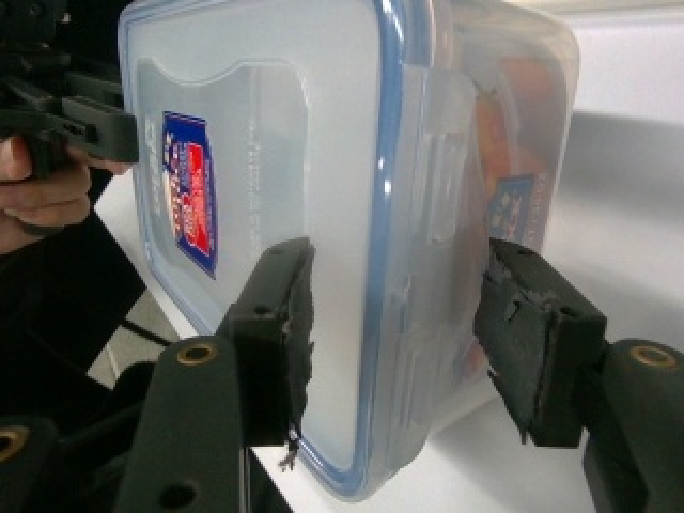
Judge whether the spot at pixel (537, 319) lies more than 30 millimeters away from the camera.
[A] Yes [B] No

A

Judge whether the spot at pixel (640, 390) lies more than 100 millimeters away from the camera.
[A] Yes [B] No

B

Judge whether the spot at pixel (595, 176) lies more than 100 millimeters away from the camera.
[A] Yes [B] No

A

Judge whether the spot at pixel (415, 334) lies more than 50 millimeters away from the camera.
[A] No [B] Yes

B

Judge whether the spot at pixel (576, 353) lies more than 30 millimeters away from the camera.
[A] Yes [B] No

A

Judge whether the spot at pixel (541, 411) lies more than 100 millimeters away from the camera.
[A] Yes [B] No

B

